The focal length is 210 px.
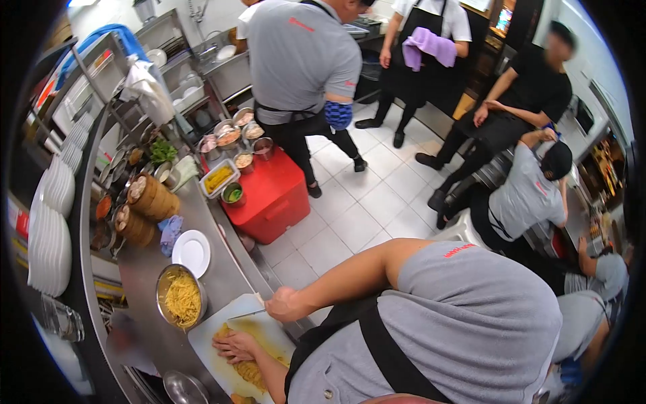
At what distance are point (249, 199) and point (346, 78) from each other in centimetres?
79.5

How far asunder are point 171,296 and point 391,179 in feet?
5.63

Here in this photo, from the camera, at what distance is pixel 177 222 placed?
2.239 feet

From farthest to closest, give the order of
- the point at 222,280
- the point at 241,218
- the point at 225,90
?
the point at 225,90
the point at 241,218
the point at 222,280

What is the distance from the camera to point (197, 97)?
1.43 m

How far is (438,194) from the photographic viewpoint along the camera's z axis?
4.140ft

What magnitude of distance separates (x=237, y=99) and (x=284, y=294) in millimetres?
2110

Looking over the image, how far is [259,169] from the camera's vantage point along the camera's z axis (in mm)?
1210

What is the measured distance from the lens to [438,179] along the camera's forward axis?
66.99 inches

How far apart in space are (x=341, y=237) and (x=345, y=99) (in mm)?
1089

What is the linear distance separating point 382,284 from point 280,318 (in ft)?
0.81

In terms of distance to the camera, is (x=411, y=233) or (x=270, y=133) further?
(x=411, y=233)

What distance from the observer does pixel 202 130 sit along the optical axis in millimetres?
2006

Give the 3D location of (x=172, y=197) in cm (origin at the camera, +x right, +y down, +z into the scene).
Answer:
(-63.2, 1.9, 68.2)

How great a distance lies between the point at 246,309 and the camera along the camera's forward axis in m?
0.54

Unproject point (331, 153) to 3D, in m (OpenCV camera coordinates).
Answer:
(0.047, -0.341, 1.803)

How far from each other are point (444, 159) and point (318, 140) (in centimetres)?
123.3

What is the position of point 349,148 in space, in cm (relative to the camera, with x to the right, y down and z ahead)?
(17.7, -32.2, 149.3)

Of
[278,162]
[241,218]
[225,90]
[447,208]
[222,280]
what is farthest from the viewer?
[225,90]

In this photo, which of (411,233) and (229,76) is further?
(229,76)

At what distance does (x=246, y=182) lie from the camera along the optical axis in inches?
45.95

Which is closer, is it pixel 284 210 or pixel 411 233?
pixel 284 210

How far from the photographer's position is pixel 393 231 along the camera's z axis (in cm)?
153.5
